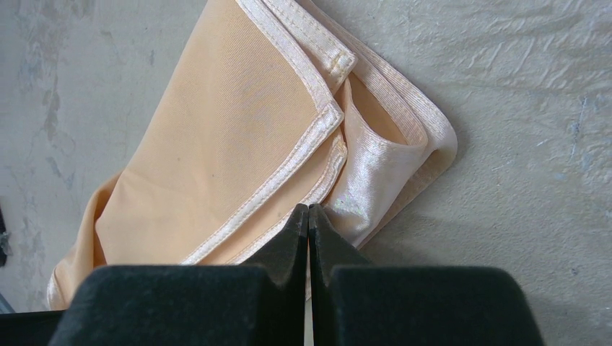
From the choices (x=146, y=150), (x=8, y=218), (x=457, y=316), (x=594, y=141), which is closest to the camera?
(x=457, y=316)

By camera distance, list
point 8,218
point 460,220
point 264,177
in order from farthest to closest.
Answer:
point 8,218, point 264,177, point 460,220

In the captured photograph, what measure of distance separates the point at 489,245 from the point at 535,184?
27 mm

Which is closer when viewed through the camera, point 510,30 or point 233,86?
point 510,30

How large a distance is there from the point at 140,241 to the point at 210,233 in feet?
0.23

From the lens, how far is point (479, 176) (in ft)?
0.38

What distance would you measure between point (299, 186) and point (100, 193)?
0.17m

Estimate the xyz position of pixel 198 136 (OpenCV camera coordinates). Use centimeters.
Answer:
(-6.7, -2.4, 18.3)

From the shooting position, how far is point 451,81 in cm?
11.7

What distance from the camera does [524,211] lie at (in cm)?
10.8

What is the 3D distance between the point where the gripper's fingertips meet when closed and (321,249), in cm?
6.0

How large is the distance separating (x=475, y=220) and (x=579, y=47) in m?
0.06

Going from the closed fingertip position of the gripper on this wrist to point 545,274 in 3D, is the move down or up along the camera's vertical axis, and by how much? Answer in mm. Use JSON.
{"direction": "down", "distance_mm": 18}

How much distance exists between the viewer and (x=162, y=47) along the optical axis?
0.695 ft

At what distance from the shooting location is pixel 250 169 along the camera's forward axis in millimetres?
165

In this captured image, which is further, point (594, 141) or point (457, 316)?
point (594, 141)

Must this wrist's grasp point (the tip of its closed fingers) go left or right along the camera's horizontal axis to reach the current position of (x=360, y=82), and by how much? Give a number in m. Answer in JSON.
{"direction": "right", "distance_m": 0.022}

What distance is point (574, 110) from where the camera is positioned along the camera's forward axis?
0.10 m

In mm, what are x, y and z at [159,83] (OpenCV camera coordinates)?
(-106, -66, 217)

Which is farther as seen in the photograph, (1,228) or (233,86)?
(1,228)

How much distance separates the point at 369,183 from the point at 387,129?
2.3cm

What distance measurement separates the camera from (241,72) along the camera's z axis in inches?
6.33

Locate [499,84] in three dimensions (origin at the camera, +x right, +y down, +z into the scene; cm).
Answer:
(6.6, -3.3, 10.9)

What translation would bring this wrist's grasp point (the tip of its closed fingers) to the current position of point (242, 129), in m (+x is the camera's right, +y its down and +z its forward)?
(-0.035, -0.041, 0.015)

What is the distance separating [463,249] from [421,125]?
1.98 inches

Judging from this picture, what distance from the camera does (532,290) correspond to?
0.358 feet

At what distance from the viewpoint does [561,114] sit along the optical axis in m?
0.10
